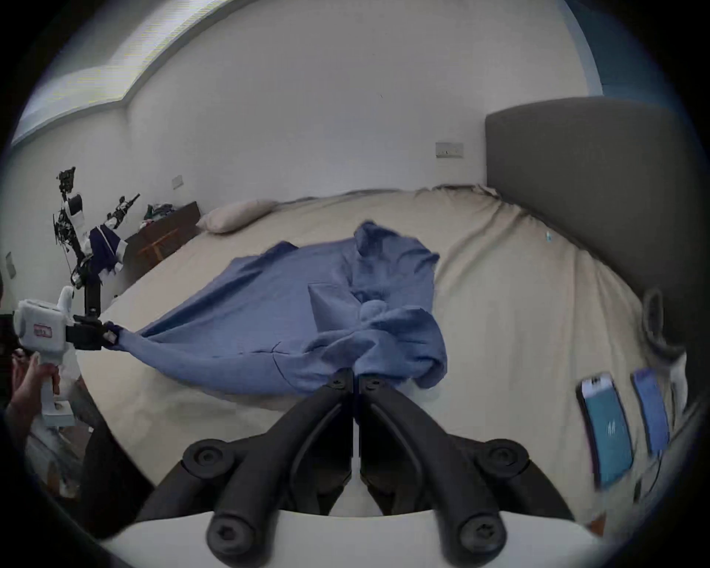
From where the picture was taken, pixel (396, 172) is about 119cm away.
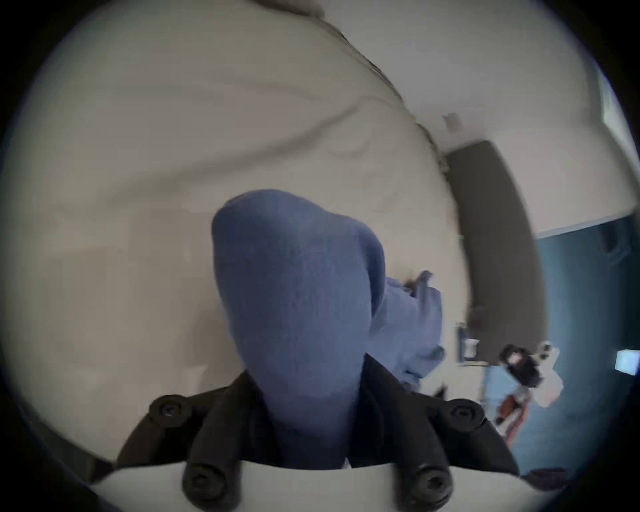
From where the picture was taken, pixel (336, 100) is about 28cm away.
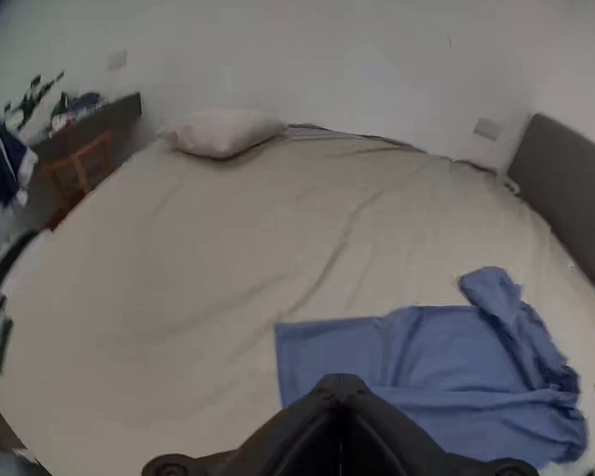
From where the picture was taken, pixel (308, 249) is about 52cm away.
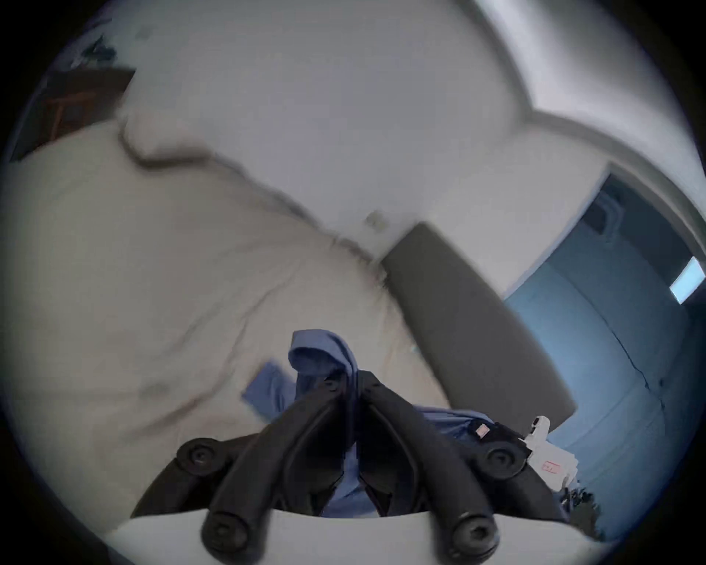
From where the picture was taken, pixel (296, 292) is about 68cm away.
